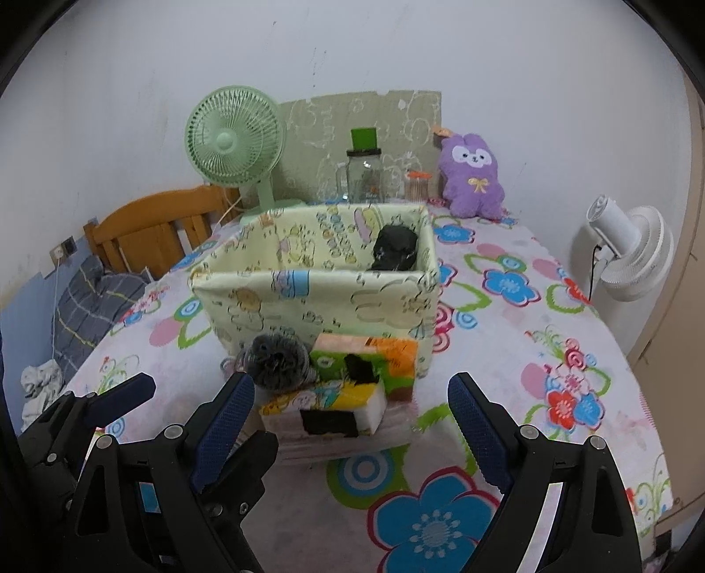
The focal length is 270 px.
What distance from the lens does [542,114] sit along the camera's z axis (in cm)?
43.1

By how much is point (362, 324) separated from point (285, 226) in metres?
0.19

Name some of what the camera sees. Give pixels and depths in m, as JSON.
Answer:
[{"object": "pale-yellow cartoon-print fabric basket", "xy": [316, 303], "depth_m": 0.187}, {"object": "grey knitted sock ball", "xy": [276, 361], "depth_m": 0.160}]

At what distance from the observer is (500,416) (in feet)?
0.25

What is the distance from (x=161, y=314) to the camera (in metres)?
0.33

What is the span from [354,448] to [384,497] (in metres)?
0.04

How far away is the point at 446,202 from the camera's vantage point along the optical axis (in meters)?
0.59

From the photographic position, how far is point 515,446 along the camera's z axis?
6.2 centimetres

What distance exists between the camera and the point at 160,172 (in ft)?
2.18

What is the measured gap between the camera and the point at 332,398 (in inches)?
5.98

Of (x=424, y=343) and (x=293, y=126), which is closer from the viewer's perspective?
(x=424, y=343)

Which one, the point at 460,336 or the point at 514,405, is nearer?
the point at 514,405

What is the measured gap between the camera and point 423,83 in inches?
18.30

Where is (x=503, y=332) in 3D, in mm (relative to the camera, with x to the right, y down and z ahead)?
(157, 31, 244)

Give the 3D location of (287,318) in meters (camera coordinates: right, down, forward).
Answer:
(-0.048, 0.013, 0.201)

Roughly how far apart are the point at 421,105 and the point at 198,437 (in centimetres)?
70.2

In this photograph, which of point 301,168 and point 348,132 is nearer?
point 348,132

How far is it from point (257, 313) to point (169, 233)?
840mm
